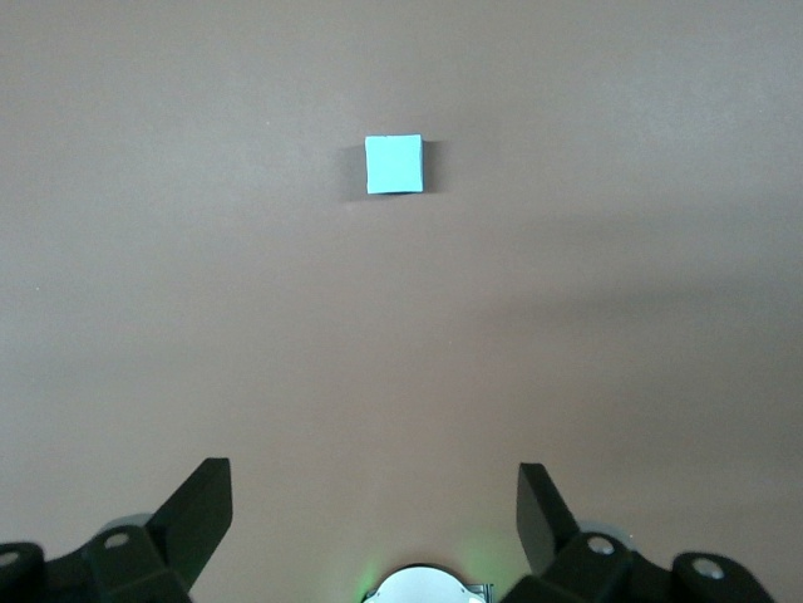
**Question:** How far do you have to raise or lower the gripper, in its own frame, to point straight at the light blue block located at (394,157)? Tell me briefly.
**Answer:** Move the gripper 0.189 m up.

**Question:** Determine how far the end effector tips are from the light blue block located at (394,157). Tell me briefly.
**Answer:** Around 0.418 m, I'd say.

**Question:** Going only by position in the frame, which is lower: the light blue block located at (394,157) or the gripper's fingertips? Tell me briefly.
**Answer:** The gripper's fingertips are lower in the frame.

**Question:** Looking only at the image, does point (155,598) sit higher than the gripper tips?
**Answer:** No.

